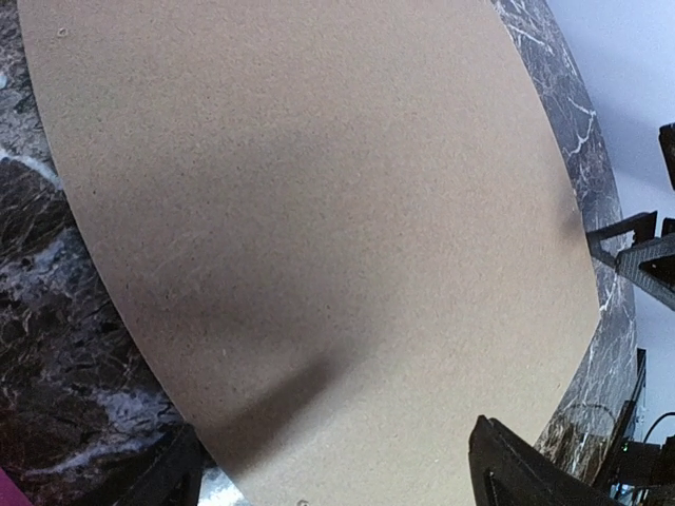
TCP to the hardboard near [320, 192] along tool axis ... 59 millimeters
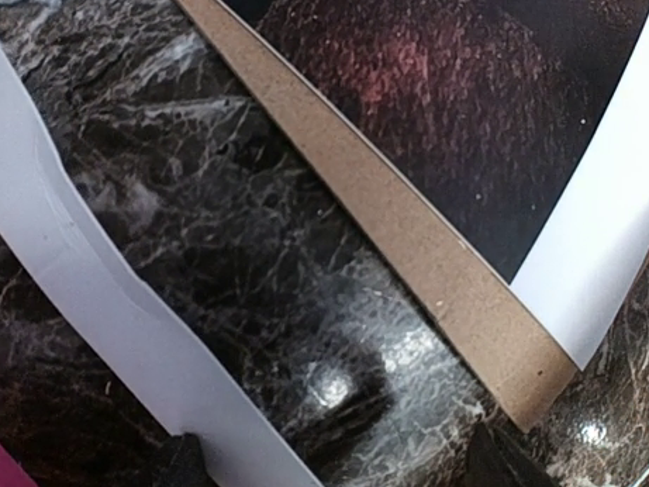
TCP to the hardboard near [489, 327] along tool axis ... 31 millimeters
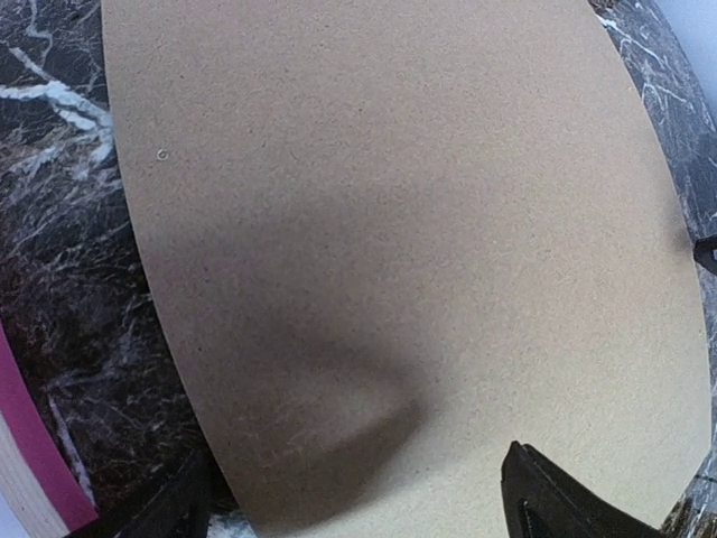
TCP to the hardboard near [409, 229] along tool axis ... 57 millimeters
